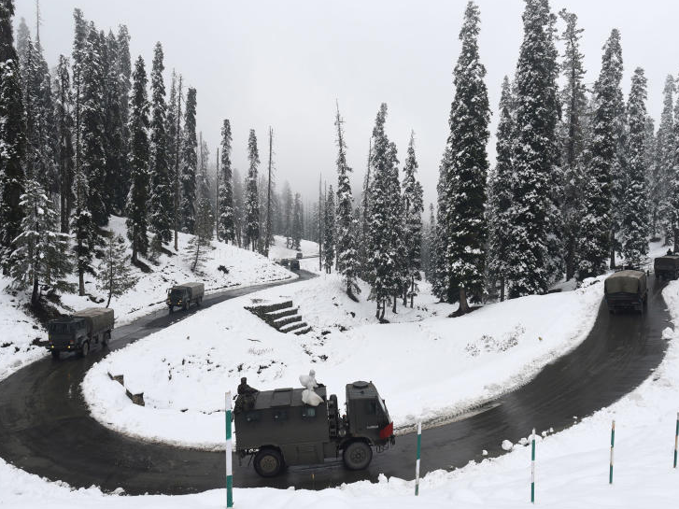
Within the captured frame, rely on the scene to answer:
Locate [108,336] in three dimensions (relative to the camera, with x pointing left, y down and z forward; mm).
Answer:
(15162, 5415, 28142)

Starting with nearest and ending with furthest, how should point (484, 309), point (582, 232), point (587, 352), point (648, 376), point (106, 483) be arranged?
point (106, 483) → point (648, 376) → point (587, 352) → point (484, 309) → point (582, 232)

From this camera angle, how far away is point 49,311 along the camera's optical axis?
29.2 meters

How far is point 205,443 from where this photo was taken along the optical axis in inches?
551

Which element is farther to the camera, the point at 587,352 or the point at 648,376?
the point at 587,352

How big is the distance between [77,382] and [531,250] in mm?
30533

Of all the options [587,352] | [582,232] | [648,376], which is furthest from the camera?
[582,232]

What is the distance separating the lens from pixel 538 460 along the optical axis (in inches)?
449

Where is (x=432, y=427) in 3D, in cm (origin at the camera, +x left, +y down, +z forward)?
(-321, 592, 1458)

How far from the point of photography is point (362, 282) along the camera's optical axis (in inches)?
2273

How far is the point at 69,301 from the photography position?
3306 cm

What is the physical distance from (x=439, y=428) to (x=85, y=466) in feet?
36.5

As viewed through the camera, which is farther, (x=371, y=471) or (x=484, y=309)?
(x=484, y=309)

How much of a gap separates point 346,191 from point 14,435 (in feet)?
126

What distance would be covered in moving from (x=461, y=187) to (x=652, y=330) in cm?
1483

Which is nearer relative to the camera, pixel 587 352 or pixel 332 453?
pixel 332 453

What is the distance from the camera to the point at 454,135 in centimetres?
3240

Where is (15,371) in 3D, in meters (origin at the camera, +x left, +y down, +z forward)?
(16.73, 6.04, 22.05)

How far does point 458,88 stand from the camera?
32.5 m

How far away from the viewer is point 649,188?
69512mm

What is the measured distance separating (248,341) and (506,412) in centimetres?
1949

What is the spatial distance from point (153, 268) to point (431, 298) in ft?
123

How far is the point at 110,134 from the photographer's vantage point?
165ft
